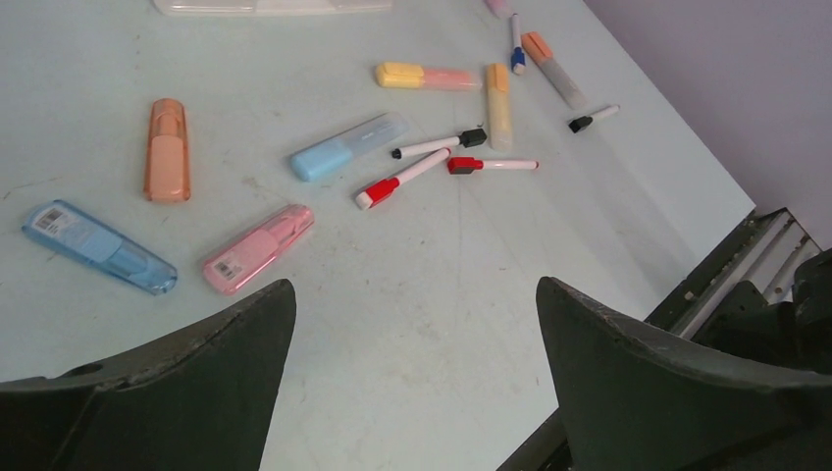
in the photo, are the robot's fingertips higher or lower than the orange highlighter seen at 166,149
lower
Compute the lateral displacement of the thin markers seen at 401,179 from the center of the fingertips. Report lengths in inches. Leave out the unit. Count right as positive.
-0.5
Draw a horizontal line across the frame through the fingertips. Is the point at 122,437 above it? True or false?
false
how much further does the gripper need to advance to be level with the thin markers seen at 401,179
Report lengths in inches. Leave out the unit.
7.2
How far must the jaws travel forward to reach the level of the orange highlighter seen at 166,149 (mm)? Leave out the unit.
146
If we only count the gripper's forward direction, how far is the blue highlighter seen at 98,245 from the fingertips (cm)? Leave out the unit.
7.1
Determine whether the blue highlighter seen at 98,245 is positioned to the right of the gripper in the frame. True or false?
false
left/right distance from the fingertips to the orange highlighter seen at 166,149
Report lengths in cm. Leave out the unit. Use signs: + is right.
-16.9
